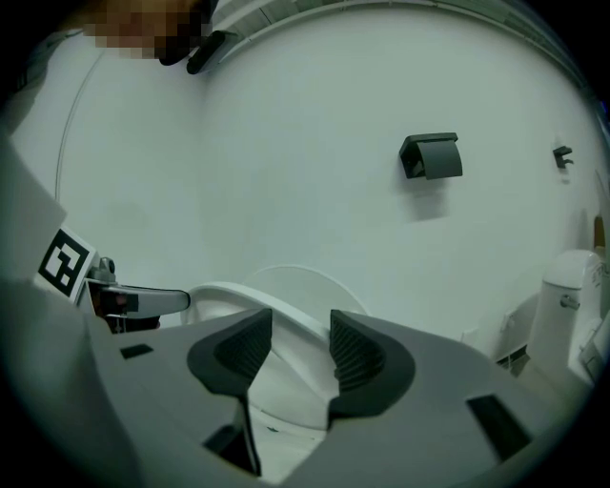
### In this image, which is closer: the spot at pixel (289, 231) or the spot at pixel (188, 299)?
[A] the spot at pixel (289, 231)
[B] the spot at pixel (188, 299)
B

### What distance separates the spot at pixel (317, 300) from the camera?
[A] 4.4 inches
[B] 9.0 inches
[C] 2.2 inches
B

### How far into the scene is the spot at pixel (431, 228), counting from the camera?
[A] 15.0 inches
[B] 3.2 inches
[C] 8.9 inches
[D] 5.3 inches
A

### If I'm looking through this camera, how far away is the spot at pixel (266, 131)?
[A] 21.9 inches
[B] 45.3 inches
A

